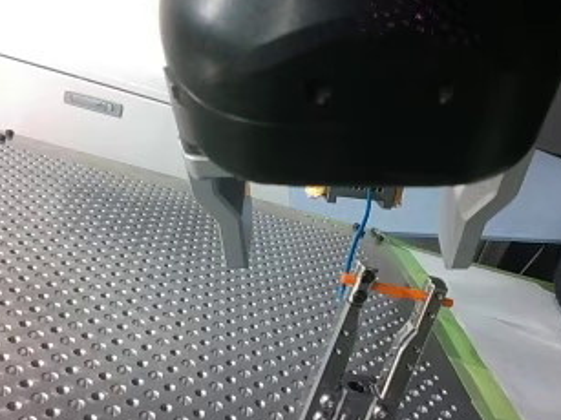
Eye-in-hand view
the orange-tipped clip at column 391, row 289 depth from viewpoint ... 175 mm.
camera depth of the spot at pixel column 476, row 329 ... 612 mm.
the spot at pixel column 28, row 234 vs the spot at pixel column 119, row 409 closest ... The spot at pixel column 119, row 409.
nearer to lens (the spot at pixel column 150, row 346 / the spot at pixel column 525, row 262) ... The spot at pixel column 150, row 346.
depth order the spot at pixel column 33, row 395 vs the spot at pixel column 8, row 304 - farther ... The spot at pixel column 8, row 304.
Euclidean distance the spot at pixel column 33, row 395 to the orange-tipped clip at column 391, row 289 ... 239 mm.
